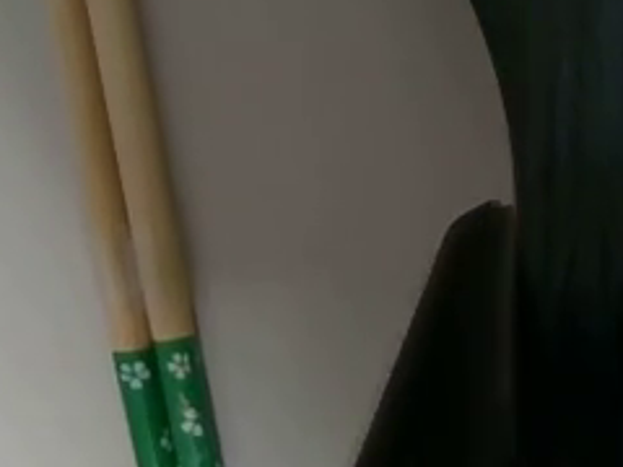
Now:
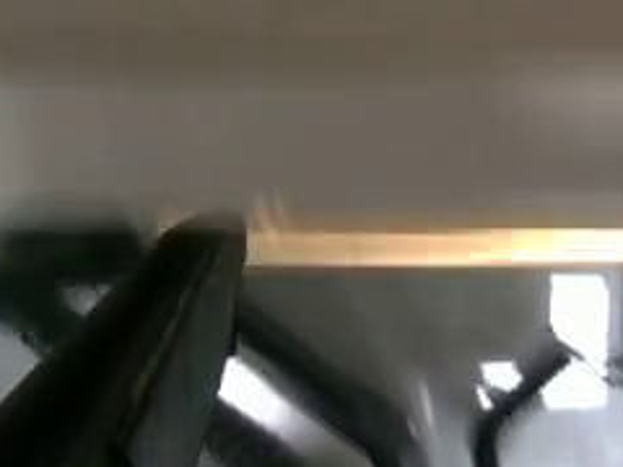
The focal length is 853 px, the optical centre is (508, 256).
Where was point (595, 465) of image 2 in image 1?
out of view
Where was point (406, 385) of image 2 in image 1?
out of view
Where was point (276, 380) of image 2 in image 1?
out of view
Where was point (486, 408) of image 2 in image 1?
out of view
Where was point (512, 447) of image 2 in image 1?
out of view
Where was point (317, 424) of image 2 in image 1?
out of view
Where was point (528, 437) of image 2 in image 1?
out of view
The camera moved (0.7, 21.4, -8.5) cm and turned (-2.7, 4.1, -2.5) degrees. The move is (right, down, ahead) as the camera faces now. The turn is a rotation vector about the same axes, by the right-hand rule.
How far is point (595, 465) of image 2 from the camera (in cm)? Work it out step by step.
Match in image 1: out of view, so can't triangulate
Depth ≈ 75.2 cm
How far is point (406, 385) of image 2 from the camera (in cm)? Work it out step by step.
Match in image 1: out of view, so can't triangulate
Depth ≈ 70.6 cm
